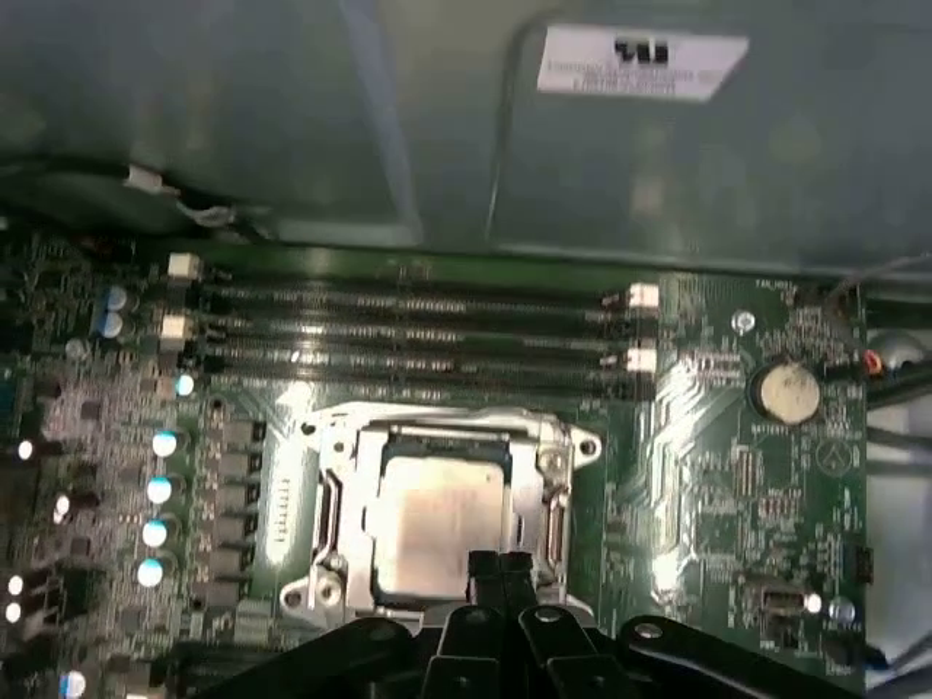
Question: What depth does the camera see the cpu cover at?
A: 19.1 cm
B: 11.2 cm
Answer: A: 19.1 cm

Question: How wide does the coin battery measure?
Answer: 2.3 cm

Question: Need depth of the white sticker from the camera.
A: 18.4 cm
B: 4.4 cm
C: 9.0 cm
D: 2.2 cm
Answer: C: 9.0 cm

